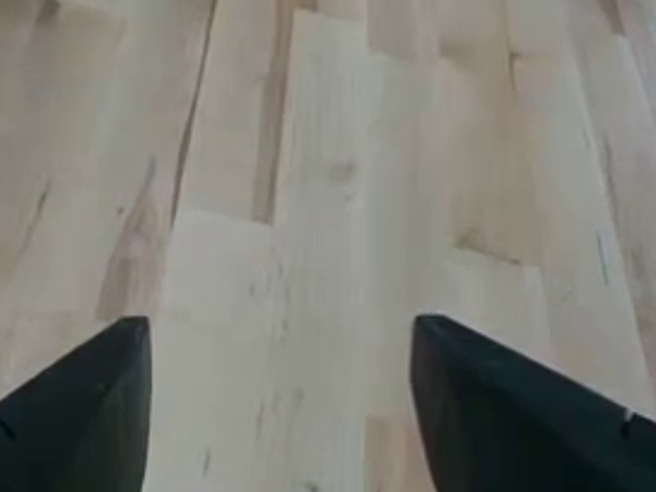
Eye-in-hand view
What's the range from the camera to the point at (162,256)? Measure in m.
The camera is 0.320 m from the point at (162,256).

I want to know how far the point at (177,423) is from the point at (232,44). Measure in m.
About 0.210 m, straight-line.

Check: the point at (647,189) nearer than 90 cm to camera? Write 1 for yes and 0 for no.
1

